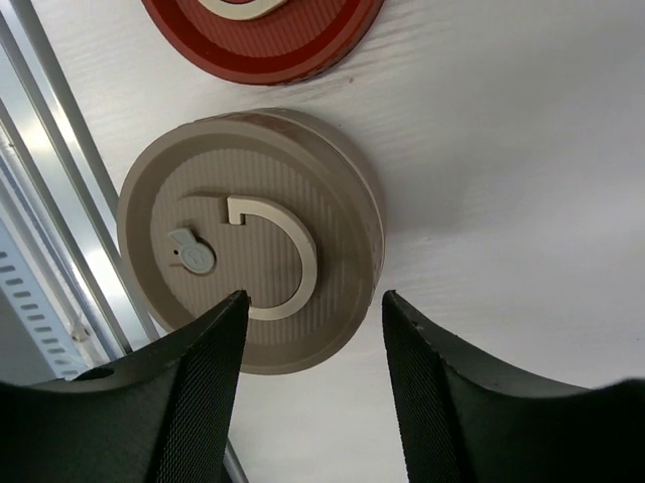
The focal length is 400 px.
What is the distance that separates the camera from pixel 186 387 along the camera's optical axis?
8.2cm

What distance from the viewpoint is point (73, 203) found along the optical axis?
25.3 cm

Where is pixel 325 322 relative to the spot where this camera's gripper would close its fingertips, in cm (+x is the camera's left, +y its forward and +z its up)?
(-0.5, 2.3, -1.4)

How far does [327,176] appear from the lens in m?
0.144

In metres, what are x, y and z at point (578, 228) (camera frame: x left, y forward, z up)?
(-0.124, 0.189, 0.008)

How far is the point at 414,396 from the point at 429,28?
5.97 inches

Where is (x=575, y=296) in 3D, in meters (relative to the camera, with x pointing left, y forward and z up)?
(-0.132, 0.203, -0.027)

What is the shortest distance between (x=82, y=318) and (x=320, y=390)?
0.186 m

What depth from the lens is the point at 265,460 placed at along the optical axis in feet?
1.042

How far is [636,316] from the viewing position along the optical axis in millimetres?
200

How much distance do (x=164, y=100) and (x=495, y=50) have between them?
0.541 feet

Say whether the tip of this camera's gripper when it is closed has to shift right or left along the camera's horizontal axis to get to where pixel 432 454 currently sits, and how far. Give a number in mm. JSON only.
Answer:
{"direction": "right", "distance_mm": 28}

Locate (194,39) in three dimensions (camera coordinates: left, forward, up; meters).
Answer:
(0.059, 0.180, 0.094)

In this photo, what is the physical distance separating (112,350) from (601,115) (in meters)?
0.340

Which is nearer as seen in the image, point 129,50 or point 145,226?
point 145,226

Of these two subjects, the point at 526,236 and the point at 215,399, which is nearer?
the point at 215,399

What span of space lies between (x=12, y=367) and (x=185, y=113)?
0.292 meters

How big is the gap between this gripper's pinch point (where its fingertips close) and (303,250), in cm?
1.9

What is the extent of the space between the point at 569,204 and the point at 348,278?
0.115m

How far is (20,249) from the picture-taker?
0.913 ft

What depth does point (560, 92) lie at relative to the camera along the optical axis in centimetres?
16.8

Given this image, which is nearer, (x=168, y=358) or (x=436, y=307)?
(x=168, y=358)

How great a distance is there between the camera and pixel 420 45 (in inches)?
6.82

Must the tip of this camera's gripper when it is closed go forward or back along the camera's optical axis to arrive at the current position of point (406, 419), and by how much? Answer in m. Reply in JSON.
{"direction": "back", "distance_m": 0.039}

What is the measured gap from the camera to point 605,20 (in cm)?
15.5

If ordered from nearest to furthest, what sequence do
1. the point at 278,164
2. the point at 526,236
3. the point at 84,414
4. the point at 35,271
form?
the point at 84,414 < the point at 278,164 < the point at 526,236 < the point at 35,271

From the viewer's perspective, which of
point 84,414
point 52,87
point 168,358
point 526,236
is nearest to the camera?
point 84,414
